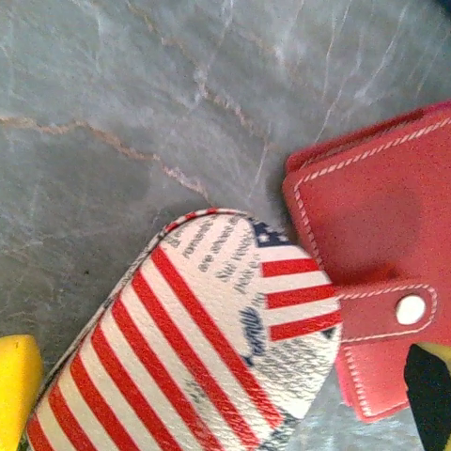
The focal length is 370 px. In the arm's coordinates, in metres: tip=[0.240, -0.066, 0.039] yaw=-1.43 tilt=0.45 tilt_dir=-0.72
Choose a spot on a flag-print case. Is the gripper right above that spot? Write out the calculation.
Flag-print case: pixel (194, 329)
Where the gripper would land: (220, 363)
Gap right in the picture ≈ -0.007 m
Gap up in the picture ≈ 0.010 m
Picture right, in the arm's axes = (cos(yaw), sin(yaw)) = (cos(-1.43), sin(-1.43)) = (0.140, -0.990)
Picture up, in the arm's axes = (-sin(yaw), cos(yaw)) = (0.990, 0.140)
Move = gap right · picture right + gap up · picture up = -0.007 · (0.140, -0.990) + 0.010 · (0.990, 0.140) = (0.009, 0.008) m
Goal = tip + move = (0.240, -0.066) + (0.009, 0.008) = (0.249, -0.058) m
Length of the move = √(0.009² + 0.008²) = 0.012 m
Lined up (within 0.02 m)? 0.012 < 0.02, so yes
